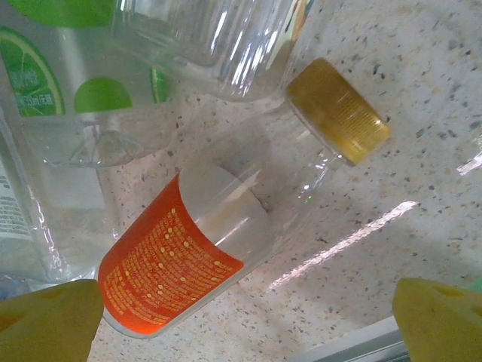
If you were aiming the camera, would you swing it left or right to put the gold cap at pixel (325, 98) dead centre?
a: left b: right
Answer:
b
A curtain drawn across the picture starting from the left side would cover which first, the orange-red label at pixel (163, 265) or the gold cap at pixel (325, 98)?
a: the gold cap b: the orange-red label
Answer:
b
